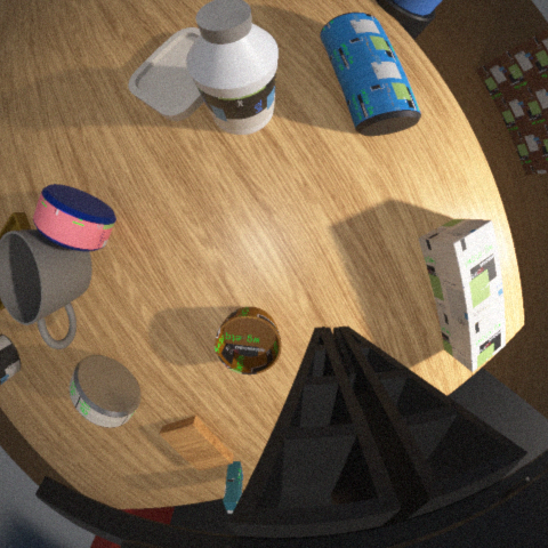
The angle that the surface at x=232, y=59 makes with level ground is 56°.
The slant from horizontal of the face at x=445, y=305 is 90°.
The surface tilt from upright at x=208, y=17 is 90°.
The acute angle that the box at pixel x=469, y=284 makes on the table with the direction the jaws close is 64°.
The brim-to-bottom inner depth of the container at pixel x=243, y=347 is 1 inch.
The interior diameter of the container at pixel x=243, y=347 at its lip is 2 inches.
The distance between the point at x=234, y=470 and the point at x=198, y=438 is 3 inches.
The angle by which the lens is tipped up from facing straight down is 11°.
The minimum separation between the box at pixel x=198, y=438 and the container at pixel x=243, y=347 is 4 inches.
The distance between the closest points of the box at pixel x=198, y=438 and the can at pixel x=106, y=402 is 2 inches.
